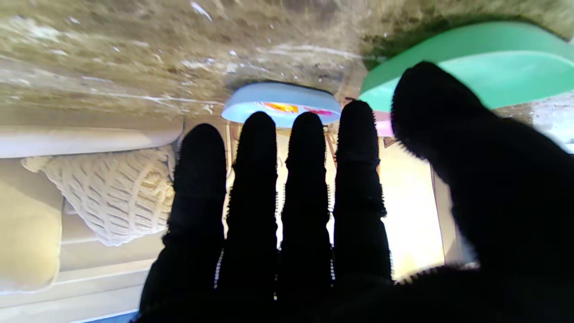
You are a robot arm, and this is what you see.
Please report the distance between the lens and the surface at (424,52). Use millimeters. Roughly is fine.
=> 140
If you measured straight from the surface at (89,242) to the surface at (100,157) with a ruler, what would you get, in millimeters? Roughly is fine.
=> 145
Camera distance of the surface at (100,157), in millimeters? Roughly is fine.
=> 436
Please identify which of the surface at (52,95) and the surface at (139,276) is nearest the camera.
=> surface at (52,95)
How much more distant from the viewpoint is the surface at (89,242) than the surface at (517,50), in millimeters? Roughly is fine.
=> 282
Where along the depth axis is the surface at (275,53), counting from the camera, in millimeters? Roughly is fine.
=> 173
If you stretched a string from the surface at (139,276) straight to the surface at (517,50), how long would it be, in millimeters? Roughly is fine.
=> 536
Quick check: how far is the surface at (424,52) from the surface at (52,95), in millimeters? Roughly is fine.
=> 421
